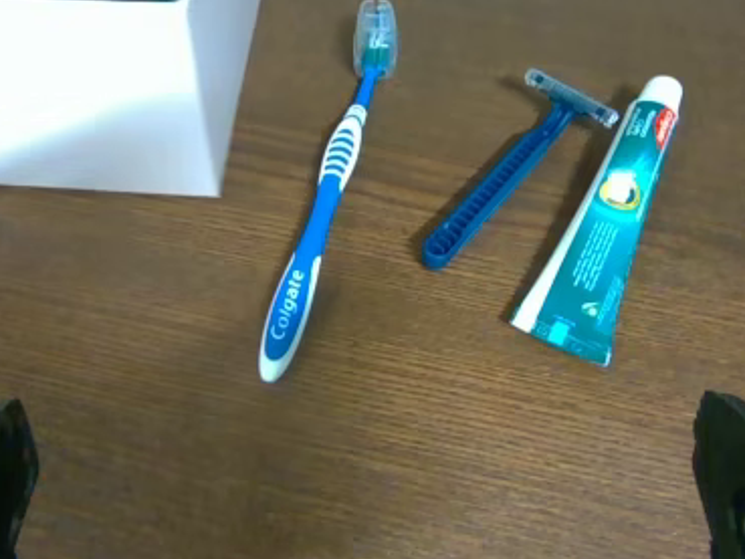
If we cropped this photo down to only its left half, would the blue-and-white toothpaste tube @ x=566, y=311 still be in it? no
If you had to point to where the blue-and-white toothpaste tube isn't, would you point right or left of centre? left
